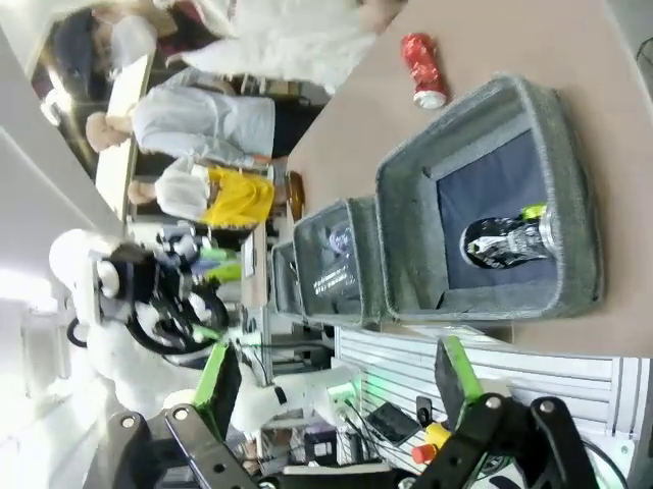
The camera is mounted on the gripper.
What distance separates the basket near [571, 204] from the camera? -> approx. 25.8 centimeters
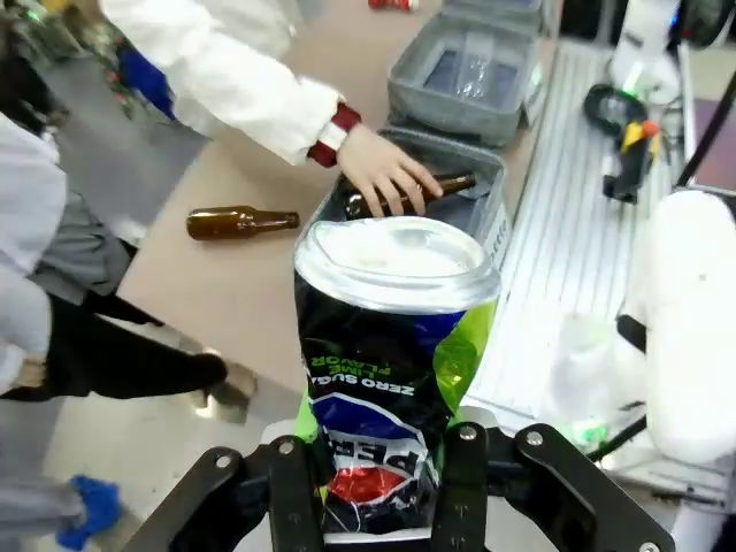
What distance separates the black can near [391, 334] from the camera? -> approx. 9.3 centimeters
